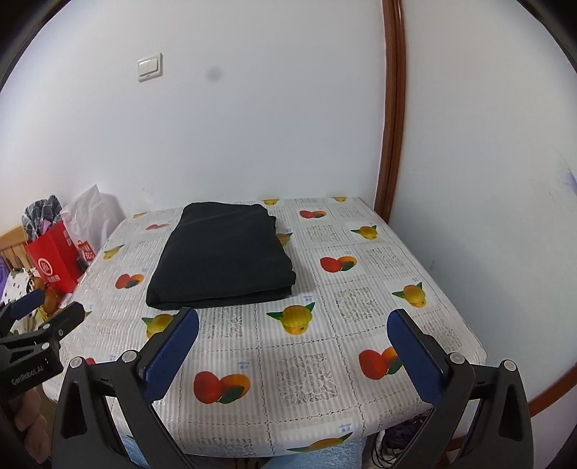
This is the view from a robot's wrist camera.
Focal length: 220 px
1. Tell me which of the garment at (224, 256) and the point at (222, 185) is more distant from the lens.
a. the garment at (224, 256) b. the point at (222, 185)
b. the point at (222, 185)
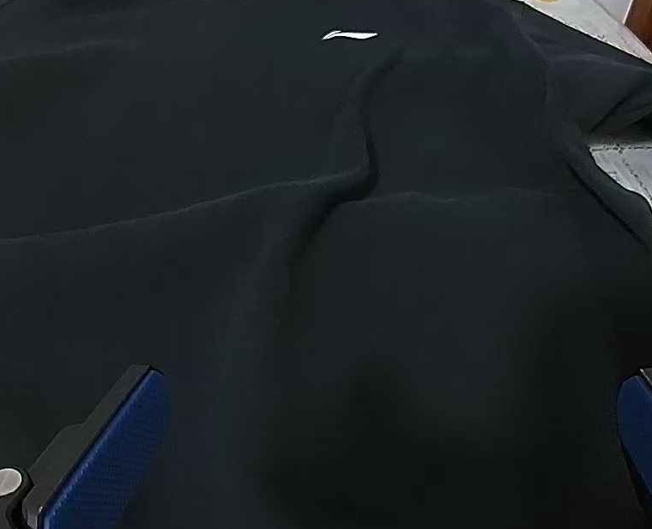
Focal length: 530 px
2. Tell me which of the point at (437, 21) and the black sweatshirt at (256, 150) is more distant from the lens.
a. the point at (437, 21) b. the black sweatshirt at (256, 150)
a. the point at (437, 21)
